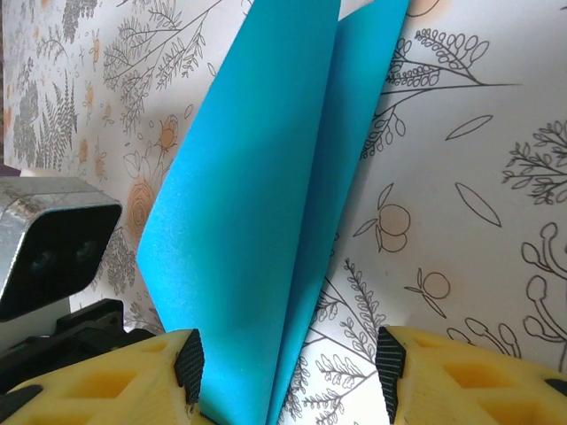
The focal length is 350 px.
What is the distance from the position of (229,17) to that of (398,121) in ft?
0.312

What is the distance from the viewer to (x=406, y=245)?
9.4cm

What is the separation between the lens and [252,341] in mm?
111

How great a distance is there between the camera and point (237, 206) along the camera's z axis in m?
0.098

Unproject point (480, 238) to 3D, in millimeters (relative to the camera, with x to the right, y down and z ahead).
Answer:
(46, 6, 82)

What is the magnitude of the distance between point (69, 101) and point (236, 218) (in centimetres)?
29.1

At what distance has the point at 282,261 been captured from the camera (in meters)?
0.104

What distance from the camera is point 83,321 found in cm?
15.1

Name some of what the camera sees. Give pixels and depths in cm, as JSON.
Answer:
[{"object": "floral table", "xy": [461, 221], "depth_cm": 8.5}]

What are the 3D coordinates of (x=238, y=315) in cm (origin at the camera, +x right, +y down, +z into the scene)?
(-1.5, 3.2, 10.7)

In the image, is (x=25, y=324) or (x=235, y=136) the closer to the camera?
(x=235, y=136)

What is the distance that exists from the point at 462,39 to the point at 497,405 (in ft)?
0.262

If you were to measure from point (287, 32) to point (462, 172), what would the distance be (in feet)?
0.187

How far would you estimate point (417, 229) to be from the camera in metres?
0.092

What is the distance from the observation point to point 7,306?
0.115 m

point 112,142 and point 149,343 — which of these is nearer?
point 149,343

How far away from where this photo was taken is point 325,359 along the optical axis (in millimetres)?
114

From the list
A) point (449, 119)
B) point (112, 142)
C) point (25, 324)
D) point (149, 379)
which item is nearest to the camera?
point (149, 379)
